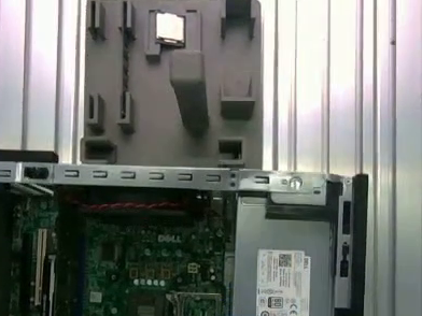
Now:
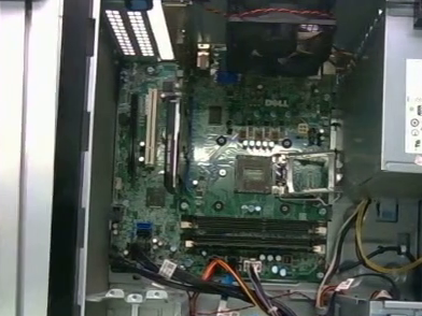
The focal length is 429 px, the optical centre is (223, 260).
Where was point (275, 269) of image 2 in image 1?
out of view
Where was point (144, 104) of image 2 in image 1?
[35, 242]
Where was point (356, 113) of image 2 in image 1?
hidden
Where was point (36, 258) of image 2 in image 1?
out of view
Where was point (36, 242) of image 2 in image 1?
out of view
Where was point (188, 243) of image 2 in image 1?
out of view
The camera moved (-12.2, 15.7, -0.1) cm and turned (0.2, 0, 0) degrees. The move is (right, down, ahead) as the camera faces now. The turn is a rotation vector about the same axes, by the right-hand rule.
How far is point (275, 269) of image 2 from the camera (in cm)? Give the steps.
In image 1: out of view, so can't triangulate
Estimated depth ≈ 47.3 cm
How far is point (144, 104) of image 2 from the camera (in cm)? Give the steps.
In image 1: (35, 242)
Lens distortion: small
Without the rotation = (35, 242) rotated by (-0.2, 0, 0) degrees = (35, 243)
Disparity in y = 243 - 104 = 139 px
Pixels from centre = 243 - 260 = -17 px
Depth = (focal length · move down - pixels from centre · move ahead) / disparity = (429 · 15.7 - (-17) · (-0.1)) / 139 = (6735.3 - 1.7) / 139 = 6733.6 / 139 = 48.4 cm
